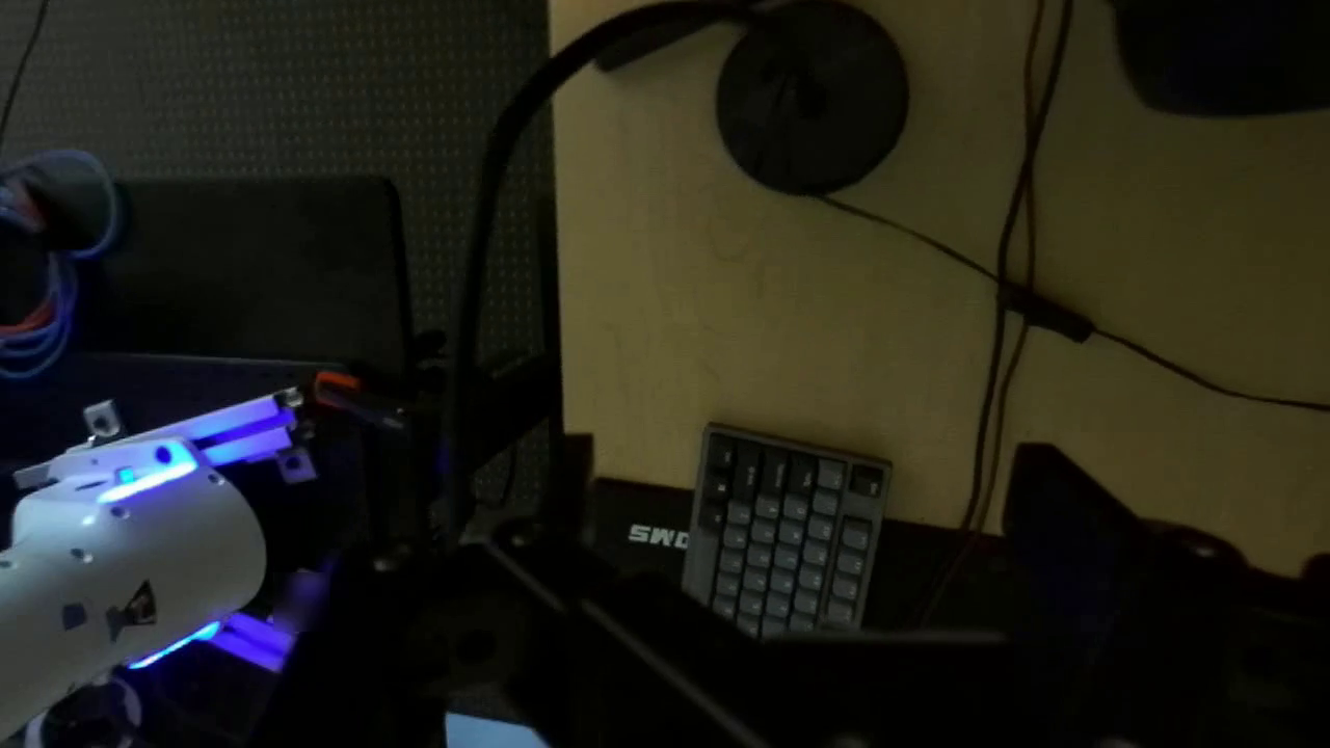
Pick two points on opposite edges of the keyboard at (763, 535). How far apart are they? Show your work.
Real size ≈ 13.0 cm
Endpoints: (691, 522), (874, 557)
Size in the image = sqrt((874 - 691)^2 + (557 - 522)^2) = 186 px
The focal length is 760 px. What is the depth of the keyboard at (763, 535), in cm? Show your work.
Depth = focal length * real size / size in the image = 760 * 13.0 / 186 = 53.1 cm
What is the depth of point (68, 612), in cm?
50.3
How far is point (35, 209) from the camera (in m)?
0.68
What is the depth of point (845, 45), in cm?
47.7
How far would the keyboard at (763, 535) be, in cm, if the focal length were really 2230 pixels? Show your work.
Depth = focal length * real size / size in the image = 2230 * 13.0 / 186 = 155.9 cm
